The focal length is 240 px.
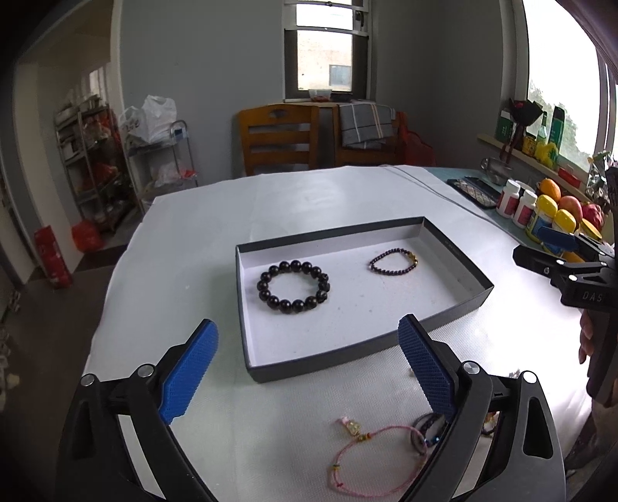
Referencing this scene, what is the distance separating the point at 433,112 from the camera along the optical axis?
1.092m

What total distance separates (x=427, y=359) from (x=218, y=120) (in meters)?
1.331

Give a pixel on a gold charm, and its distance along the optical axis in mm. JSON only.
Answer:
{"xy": [351, 426], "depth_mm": 166}

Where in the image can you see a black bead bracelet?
(294,307)

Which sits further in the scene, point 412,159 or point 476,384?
point 412,159

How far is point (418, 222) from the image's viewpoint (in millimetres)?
356

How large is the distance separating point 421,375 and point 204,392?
202 mm

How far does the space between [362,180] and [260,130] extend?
2.740ft

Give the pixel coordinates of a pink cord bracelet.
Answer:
(385, 431)

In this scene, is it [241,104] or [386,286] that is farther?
[241,104]

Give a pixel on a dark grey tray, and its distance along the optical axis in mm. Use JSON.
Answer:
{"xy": [328, 365], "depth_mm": 206}

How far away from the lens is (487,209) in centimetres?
47.7

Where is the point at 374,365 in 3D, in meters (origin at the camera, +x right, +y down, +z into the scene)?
(0.065, 0.110, 0.213)

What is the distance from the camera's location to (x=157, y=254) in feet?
1.141

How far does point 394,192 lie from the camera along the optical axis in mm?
519

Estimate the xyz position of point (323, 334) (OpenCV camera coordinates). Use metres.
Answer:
(0.015, 0.083, 0.242)

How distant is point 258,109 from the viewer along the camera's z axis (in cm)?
104.0

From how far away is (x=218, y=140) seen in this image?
3.651 ft

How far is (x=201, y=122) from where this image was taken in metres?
1.013

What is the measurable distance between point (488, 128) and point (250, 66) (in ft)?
3.998

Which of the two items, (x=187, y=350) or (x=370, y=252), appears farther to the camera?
(x=370, y=252)
